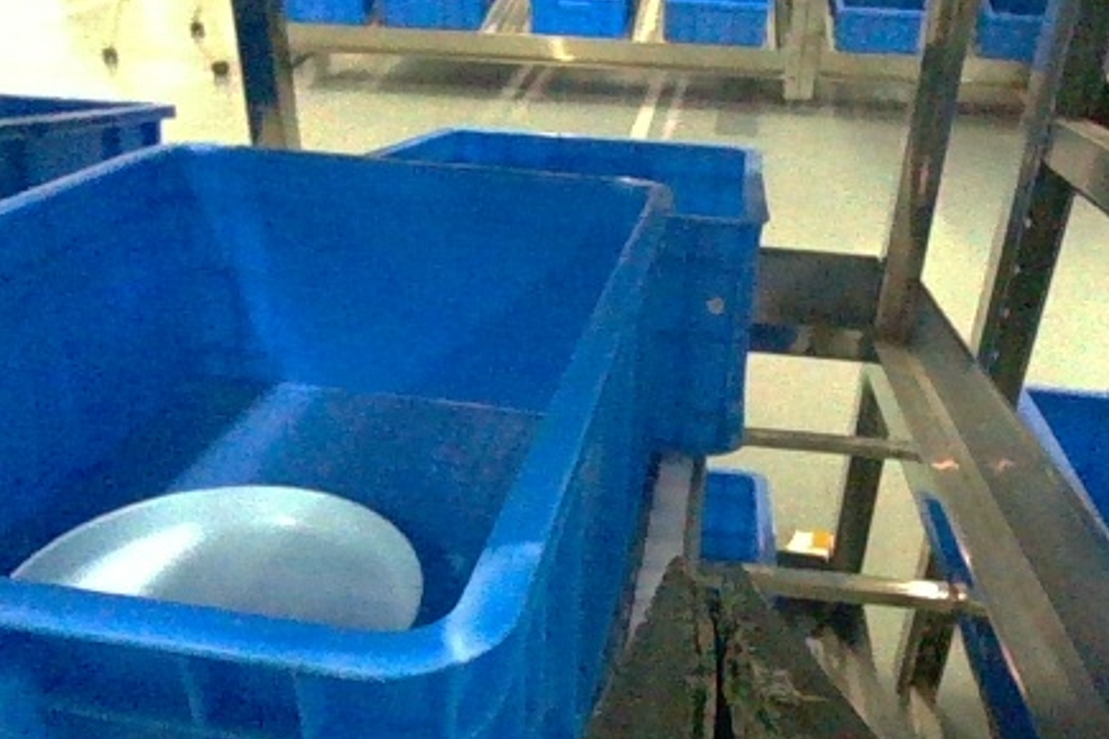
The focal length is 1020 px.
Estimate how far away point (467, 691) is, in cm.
22.3
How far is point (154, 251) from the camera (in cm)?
63.9
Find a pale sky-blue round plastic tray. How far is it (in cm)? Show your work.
Pixel: (230, 556)
Edge pixels: (85, 524), (420, 572)
Span in pixels = sqrt((420 - 85)^2 + (572 - 524)^2) = 338 px
Actual span ≈ 17.0 cm
Depth = focal length * actual span / span in pixels = 1020 * 17.0 / 338 = 51.3 cm
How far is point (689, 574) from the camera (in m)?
0.098
